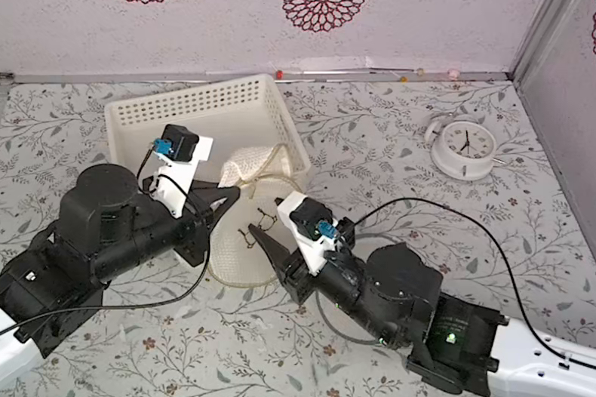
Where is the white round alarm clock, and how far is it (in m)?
(462, 150), 1.059 m
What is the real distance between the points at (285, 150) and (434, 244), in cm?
42.1
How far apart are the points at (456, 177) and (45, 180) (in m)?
0.777
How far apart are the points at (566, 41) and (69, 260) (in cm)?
106.1
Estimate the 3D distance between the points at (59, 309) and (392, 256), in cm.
30.9
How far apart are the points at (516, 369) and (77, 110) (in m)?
0.922
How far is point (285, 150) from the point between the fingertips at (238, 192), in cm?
9.4
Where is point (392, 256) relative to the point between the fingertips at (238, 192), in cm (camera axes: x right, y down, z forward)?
14.3, 4.5, -14.7
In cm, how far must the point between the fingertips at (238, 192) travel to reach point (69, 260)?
22.3
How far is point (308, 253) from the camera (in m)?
0.593
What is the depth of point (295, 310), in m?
0.902
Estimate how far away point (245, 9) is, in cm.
116.5
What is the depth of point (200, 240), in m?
0.589
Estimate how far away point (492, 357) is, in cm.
52.0
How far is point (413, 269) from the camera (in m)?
0.525
